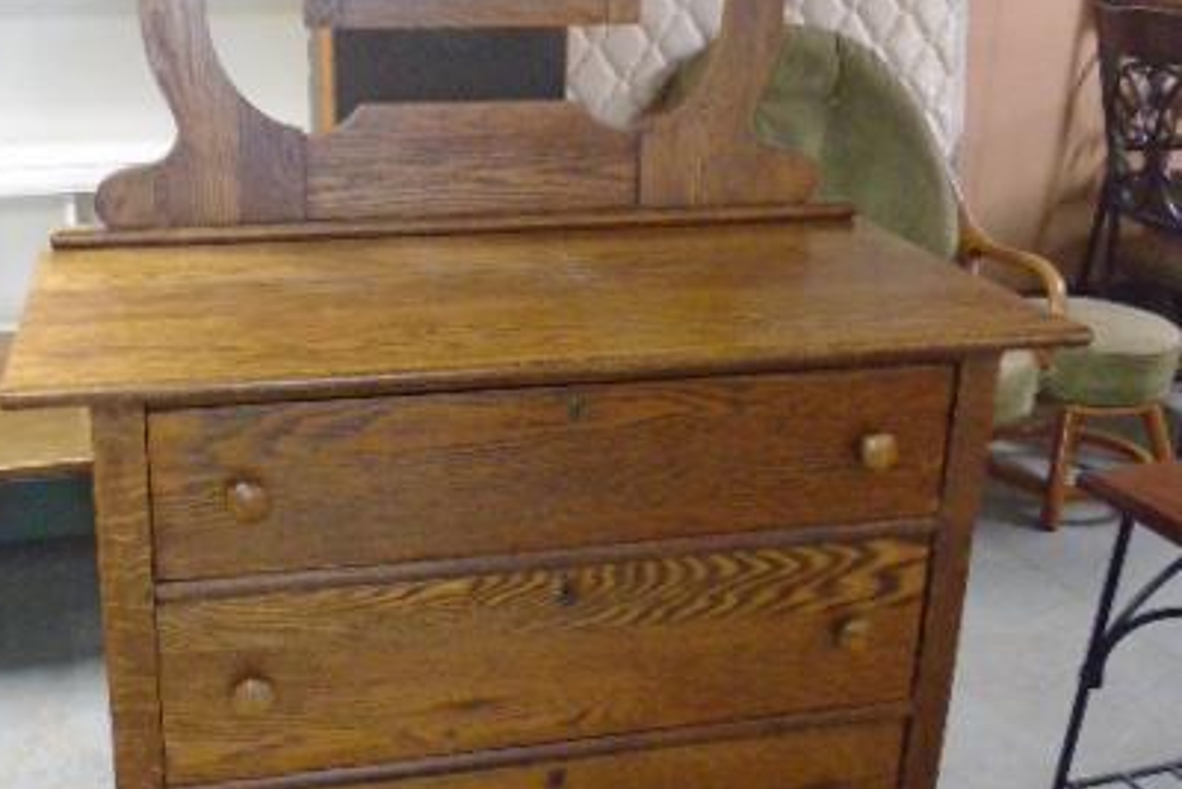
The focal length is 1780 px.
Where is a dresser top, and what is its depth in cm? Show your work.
Location: (489, 308)
Edge pixels: (19, 335), (1083, 335)
Apparent span = 1083 - 19 = 1064 px
Physical span: about 95.7 cm
Depth = focal length * physical span / apparent span = 1780 * 95.7 / 1064 = 160.1 cm
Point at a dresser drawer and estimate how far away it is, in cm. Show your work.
Location: (539, 468)
Edge pixels: (155, 497), (941, 438)
Apparent span = sqrt((941 - 155)^2 + (497 - 438)^2) = 788 px
Physical span: about 68.4 cm
Depth = focal length * physical span / apparent span = 1780 * 68.4 / 788 = 154.5 cm
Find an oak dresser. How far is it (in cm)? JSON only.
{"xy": [506, 444], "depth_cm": 152.5}
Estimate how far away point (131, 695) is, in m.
1.515
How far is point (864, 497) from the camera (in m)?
1.635
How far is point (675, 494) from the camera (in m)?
1.582
